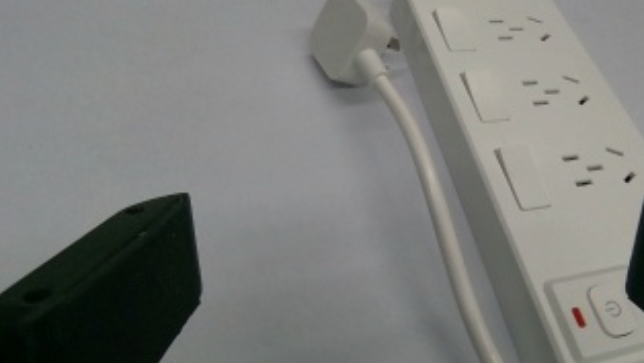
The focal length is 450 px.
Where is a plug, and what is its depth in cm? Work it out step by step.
Location: (351, 33)
Endpoints: (328, 74), (374, 9)
Apparent size = √((374 - 328)² + (74 - 9)²) = 80 px
Physical size ≈ 3.6 cm
Depth = focal length × physical size / apparent size = 450 × 3.6 / 80 = 20.2 cm
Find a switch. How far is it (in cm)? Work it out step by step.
Location: (612, 306)
Endpoints: (603, 283), (621, 336)
Apparent size = √((621 - 603)² + (336 - 283)²) = 56 px
Physical size ≈ 1.8 cm
Depth = focal length × physical size / apparent size = 450 × 1.8 / 56 = 14.5 cm
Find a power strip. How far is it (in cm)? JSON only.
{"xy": [554, 167], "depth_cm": 18.4}
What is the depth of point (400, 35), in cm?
24.5
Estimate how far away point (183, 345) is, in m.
0.150
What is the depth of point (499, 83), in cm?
20.5
